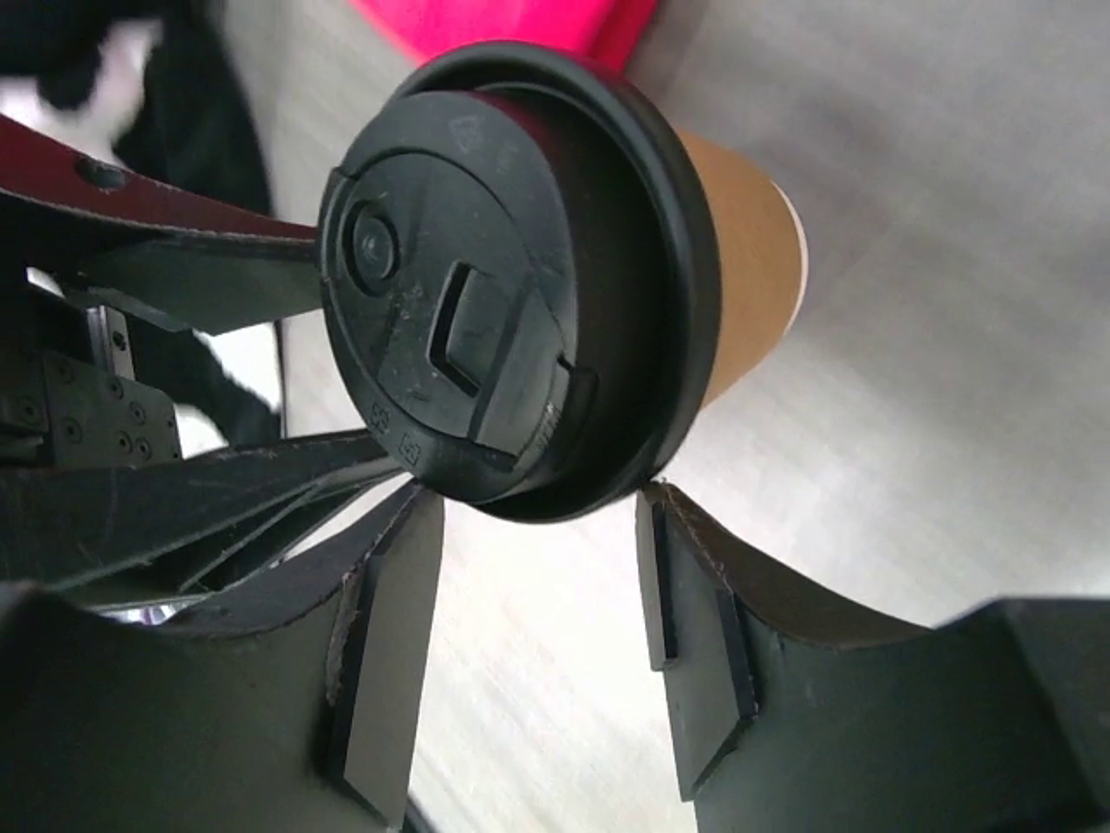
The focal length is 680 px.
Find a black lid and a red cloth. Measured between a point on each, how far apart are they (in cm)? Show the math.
Black lid: pixel (517, 243), depth ≈ 10.5 cm
Red cloth: pixel (602, 30), depth ≈ 17.5 cm
Offset across the image ≈ 7.6 cm
Depth offset = 17.5 − 10.5 = 7.0 cm
Total distance = √(offset across the image² + depth offset²) = √(7.6² + 7.0²) = 10.3 cm
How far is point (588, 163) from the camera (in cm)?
10.4
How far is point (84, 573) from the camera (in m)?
0.116
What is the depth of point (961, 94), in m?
0.150
